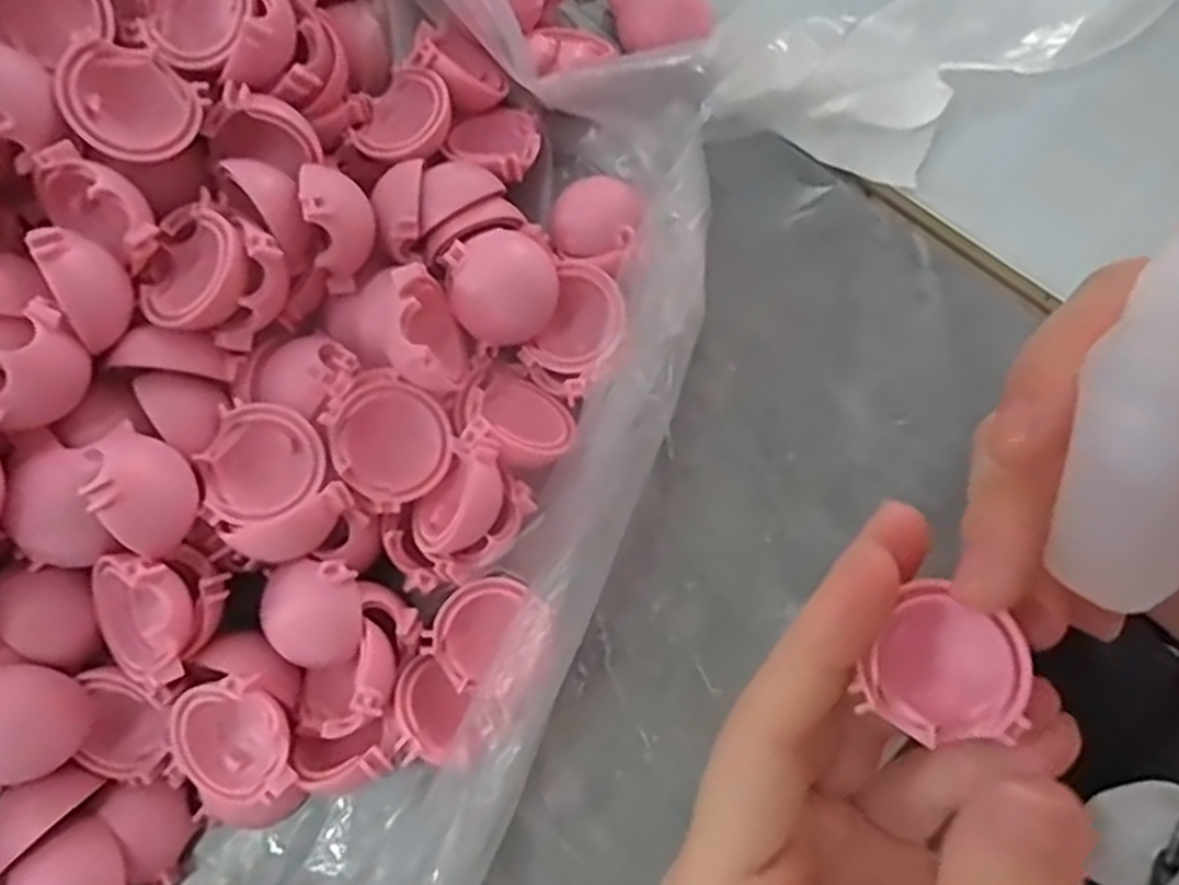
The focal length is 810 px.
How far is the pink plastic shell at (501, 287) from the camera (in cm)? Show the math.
Endpoints: (501, 228), (501, 346)
Real size ≈ 3.1 cm
Size in pixels = 346 − 228 = 118 px
Distance from the camera = focal length × real size / size in pixels = 810 × 3.1 / 118 = 21.3 cm
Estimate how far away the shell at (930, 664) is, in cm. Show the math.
Endpoints: (876, 638), (1030, 726)
Real size ≈ 3.3 cm
Size in pixels = √((1030 − 876)² + (726 − 638)²) = 177 px
Distance from the camera = focal length × real size / size in pixels = 810 × 3.3 / 177 = 15.1 cm
